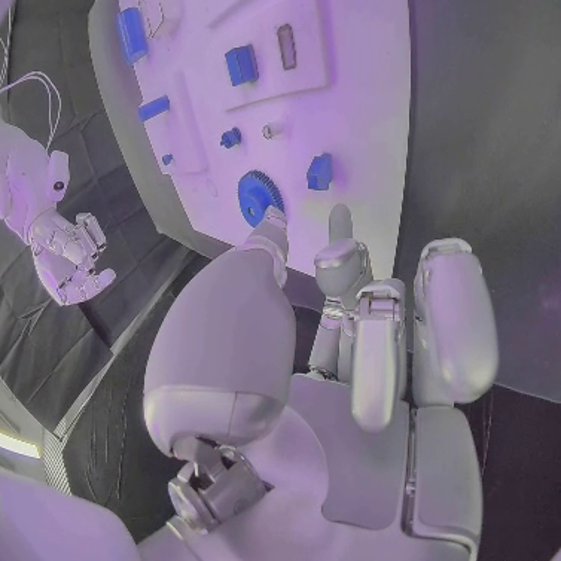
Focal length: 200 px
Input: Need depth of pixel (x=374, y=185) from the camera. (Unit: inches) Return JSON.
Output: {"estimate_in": 5.1}
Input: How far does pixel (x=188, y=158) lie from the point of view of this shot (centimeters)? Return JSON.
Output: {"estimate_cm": 24.7}
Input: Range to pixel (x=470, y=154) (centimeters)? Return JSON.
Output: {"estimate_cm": 7.7}
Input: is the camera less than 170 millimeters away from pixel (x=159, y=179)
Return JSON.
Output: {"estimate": false}
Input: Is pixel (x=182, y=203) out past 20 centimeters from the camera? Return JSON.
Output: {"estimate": true}
